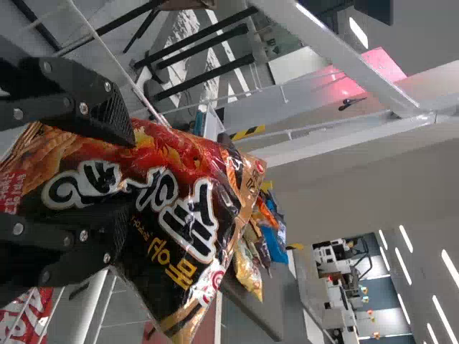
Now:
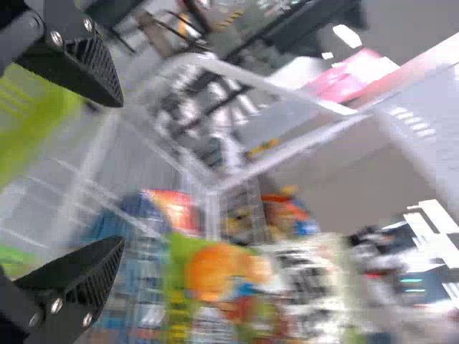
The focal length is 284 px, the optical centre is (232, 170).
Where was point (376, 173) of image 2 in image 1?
[362, 186]
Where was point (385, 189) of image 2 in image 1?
[367, 205]
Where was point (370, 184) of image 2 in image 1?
[353, 197]
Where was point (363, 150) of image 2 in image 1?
[355, 158]
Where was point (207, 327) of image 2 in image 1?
out of view
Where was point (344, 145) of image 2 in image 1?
[336, 149]
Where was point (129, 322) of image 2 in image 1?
out of view
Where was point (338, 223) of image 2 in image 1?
[309, 230]
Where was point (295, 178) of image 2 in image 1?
[274, 174]
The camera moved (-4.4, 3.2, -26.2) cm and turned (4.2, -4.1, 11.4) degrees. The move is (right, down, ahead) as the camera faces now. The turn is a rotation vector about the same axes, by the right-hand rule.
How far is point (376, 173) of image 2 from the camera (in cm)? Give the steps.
In image 1: (362, 186)
Lens distortion: small
With the camera's turn undone = (362, 186) rotated by (-4.2, 4.1, -11.4) degrees = (391, 179)
Shift in x = 391 − 376 = 15 px
Pixels from centre = 391 − 232 = 159 px
Depth = (focal length × move right − pixels from centre × move ahead) ÷ shift = (284 × (-4.4) − 159 × (-26.2)) ÷ 15 = (-1249.6 − (-4165.8)) ÷ 15 = 2916.2 ÷ 15 = 194.4 cm
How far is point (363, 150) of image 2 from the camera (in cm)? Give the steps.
In image 1: (355, 158)
Lens distortion: small
With the camera's turn undone = (355, 158) rotated by (-4.2, 4.1, -11.4) degrees = (376, 152)
Shift in x = 376 − 363 = 13 px
Pixels from centre = 376 − 232 = 144 px
Depth = (focal length × move right − pixels from centre × move ahead) ÷ shift = (284 × (-4.4) − 144 × (-26.2)) ÷ 13 = (-1249.6 − (-3772.8)) ÷ 13 = 2523.2 ÷ 13 = 194.1 cm
